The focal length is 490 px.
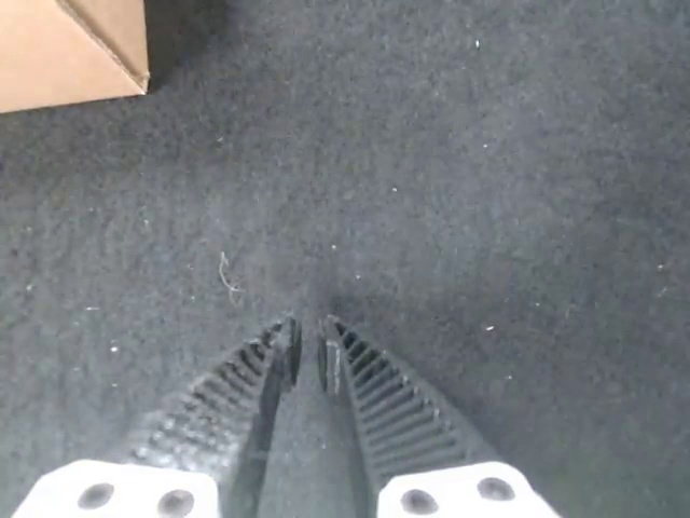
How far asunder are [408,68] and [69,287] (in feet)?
0.438

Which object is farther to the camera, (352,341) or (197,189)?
(197,189)

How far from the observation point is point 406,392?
10.2 cm

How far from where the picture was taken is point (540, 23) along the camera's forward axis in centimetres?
16.1

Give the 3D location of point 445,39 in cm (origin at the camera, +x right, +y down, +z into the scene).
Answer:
(3.6, -7.1, 16.3)

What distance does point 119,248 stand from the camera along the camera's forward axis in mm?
162

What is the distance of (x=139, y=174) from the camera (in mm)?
165

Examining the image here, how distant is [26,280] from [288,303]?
89 millimetres

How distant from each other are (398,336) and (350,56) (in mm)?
94

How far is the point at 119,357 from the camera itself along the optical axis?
15.8cm

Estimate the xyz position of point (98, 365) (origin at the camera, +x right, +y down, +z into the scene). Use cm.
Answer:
(-7.8, 3.6, 15.9)

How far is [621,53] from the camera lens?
0.514 ft

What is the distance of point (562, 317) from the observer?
15.0 cm

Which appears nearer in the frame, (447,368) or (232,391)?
(232,391)

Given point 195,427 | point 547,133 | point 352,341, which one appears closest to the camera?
point 195,427

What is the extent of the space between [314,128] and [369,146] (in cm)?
1.9

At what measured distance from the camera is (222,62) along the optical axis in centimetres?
16.8

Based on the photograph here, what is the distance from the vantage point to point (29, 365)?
16.0 cm

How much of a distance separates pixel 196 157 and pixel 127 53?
3.7 centimetres

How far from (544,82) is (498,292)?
0.229 feet

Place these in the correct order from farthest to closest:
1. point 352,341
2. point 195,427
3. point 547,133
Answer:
point 547,133 → point 352,341 → point 195,427

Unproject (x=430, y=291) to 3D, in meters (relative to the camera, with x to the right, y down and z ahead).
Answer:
(0.029, 0.012, 0.154)

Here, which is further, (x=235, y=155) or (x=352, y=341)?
(x=235, y=155)
